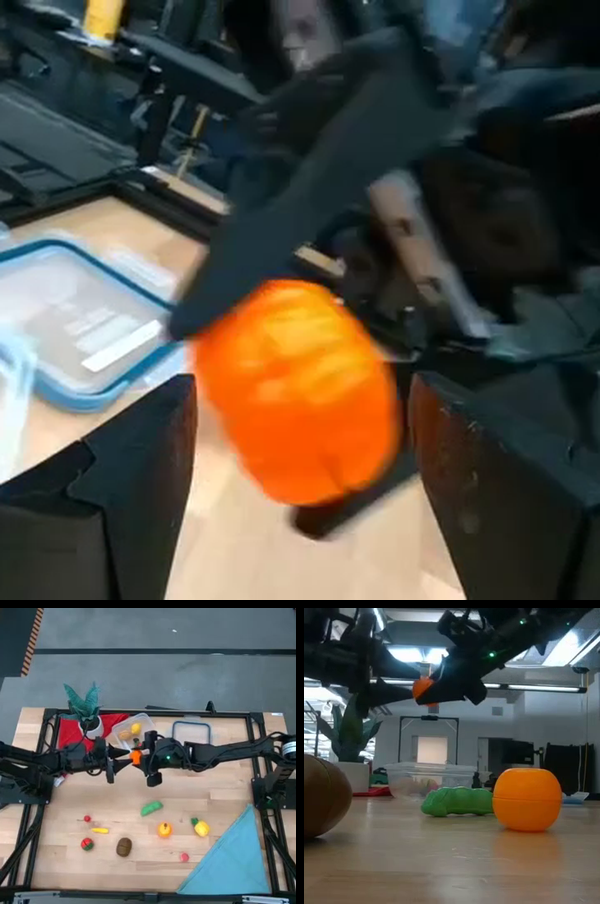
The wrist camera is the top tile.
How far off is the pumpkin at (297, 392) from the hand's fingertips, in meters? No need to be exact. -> 0.01
